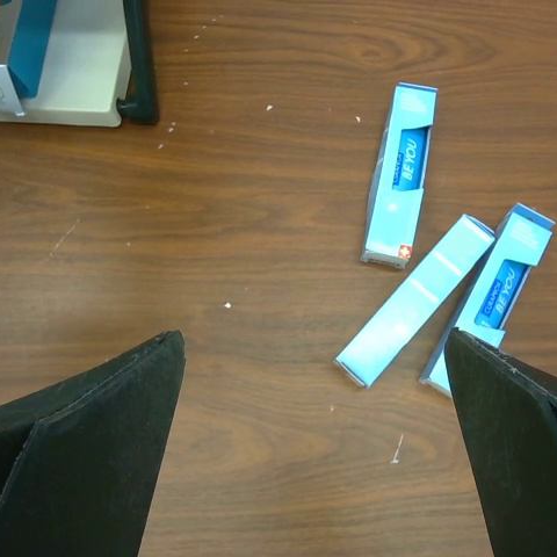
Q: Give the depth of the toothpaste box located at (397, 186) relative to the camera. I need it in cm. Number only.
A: 38.4
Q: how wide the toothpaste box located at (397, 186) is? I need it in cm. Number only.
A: 4.4
